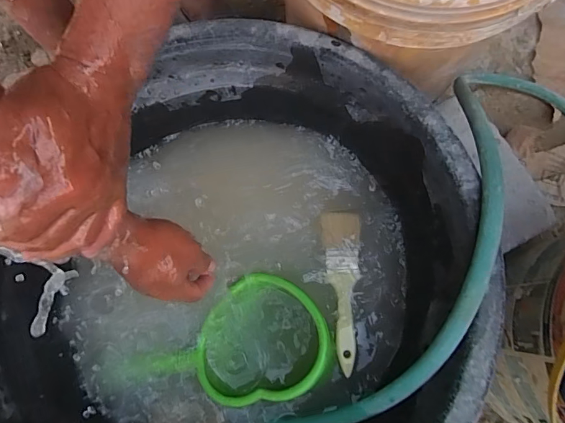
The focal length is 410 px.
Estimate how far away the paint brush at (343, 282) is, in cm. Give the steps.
Edge pixels: (342, 212), (342, 372)
True size across the line of sight ~ 19.7 cm
Size in the image = 372 - 212 = 160 px
Depth = focal length * true size / size in the image = 410 * 19.7 / 160 = 50.5 cm
